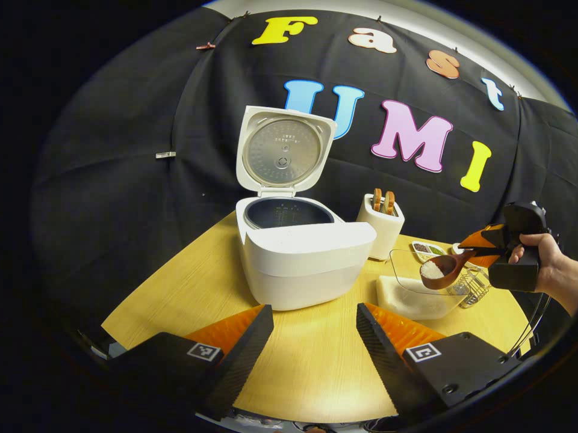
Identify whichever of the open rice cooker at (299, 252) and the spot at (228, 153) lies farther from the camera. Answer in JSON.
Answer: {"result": "spot at (228, 153)"}
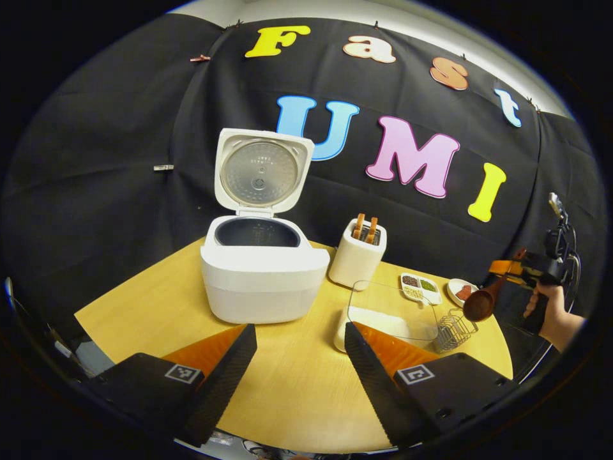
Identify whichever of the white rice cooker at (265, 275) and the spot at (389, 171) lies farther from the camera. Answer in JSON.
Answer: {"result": "spot at (389, 171)"}
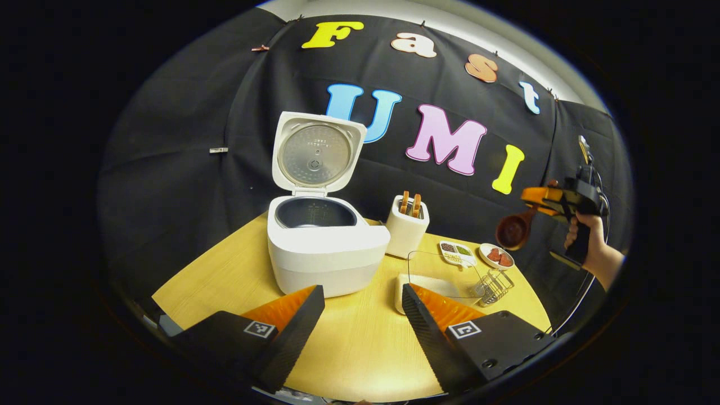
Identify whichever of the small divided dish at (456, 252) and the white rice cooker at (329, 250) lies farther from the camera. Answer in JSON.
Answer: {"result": "small divided dish"}
